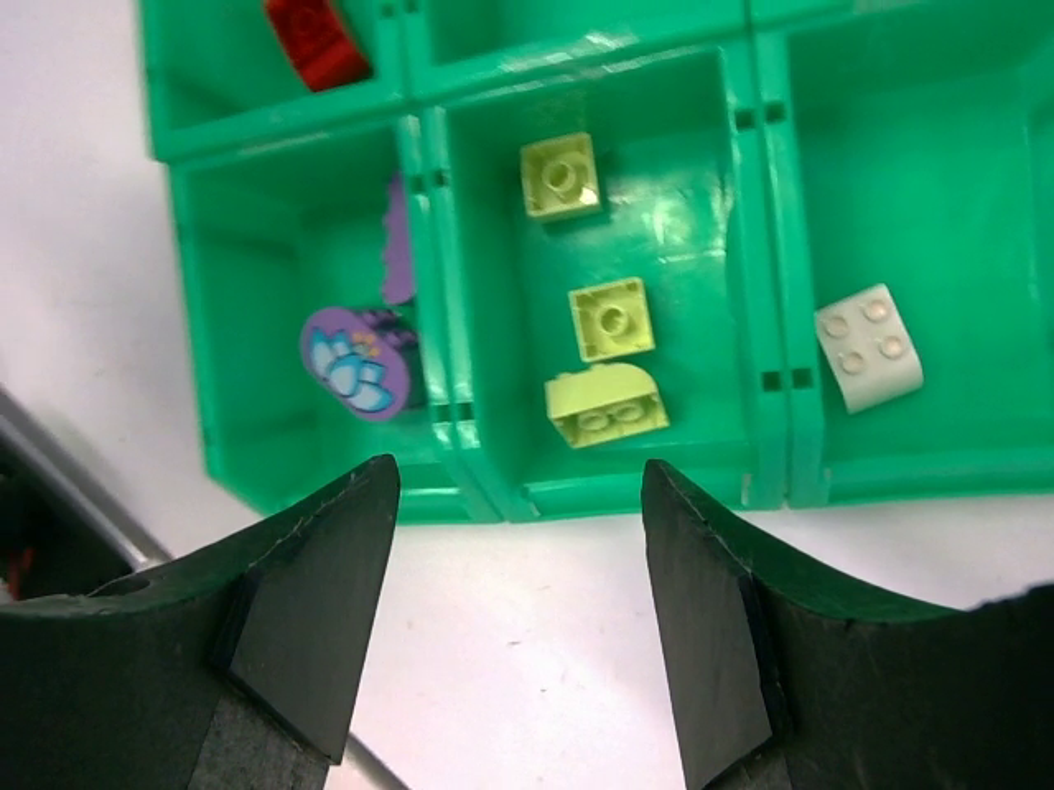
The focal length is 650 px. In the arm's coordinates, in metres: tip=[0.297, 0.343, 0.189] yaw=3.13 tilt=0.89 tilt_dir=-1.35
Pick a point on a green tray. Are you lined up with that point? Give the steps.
Green tray: pixel (700, 297)
Spot straight below the gripper: (623, 426)
Gap right in the picture ≈ 0.033 m
Gap up in the picture ≈ 0.059 m
Picture right, in the arm's axes = (cos(yaw), sin(yaw)) = (cos(3.13), sin(3.13)) = (-1.000, 0.012)
Picture up, in the arm's axes = (-sin(yaw), cos(yaw)) = (-0.012, -1.000)
Move = gap right × picture right + gap up × picture up = 0.033 × (-1.000, 0.012) + 0.059 × (-0.012, -1.000) = (-0.034, -0.059) m
Goal = tip + move = (0.297, 0.343) + (-0.034, -0.059) = (0.263, 0.284) m
Distance to move = √((-0.034)² + (-0.059)²) = 0.068 m
Lined up (within 0.02 m)? 0.068 ≥ 0.02, so no
